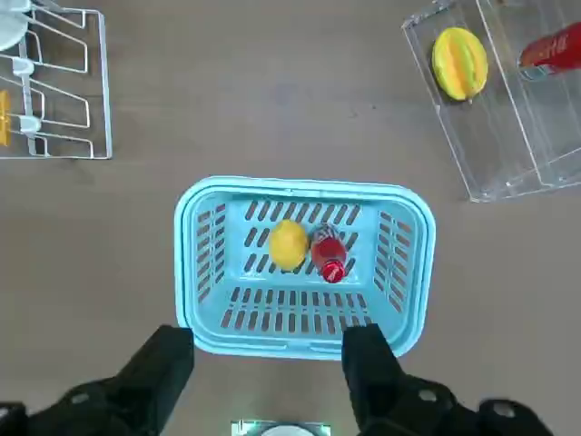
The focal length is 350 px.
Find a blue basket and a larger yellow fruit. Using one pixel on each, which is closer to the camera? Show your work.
Blue basket: at (300, 187), depth ≈ 42.4 cm
Larger yellow fruit: at (459, 62), depth ≈ 49.9 cm
Depths: 42.4 < 49.9
Closer: blue basket
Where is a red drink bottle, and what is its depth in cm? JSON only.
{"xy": [328, 253], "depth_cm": 46.3}
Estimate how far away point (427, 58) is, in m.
0.55
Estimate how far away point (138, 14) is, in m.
0.55
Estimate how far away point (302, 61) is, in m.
0.56
